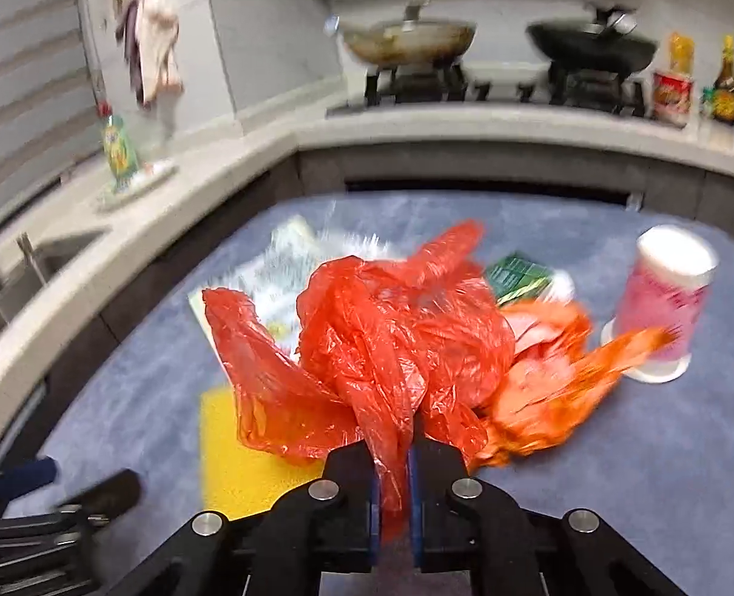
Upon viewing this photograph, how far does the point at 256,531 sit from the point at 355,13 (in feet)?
4.381

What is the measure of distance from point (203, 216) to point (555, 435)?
53.0 cm

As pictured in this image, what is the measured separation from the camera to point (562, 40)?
0.567m

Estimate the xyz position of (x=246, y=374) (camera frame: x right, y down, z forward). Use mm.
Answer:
(-45, 27, 131)

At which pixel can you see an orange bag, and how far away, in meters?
[551,384], 0.168 meters

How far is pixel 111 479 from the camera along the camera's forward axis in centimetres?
12.6

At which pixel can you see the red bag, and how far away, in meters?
[393, 335], 0.119 meters

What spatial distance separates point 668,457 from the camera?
5.90 inches

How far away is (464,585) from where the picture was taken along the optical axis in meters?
0.134

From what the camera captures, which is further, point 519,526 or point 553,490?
point 553,490

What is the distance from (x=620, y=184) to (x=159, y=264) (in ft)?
2.457

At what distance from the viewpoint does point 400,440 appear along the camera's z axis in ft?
0.334

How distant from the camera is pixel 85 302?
34.3cm

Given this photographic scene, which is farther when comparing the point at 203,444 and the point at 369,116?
the point at 369,116

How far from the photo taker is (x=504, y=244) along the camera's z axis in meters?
0.355

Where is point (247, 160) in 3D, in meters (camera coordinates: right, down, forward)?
(-0.203, -0.234, 0.586)

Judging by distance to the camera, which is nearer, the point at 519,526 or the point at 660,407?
the point at 519,526

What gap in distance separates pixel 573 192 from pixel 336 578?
26.60 inches

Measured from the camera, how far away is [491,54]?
0.926 meters
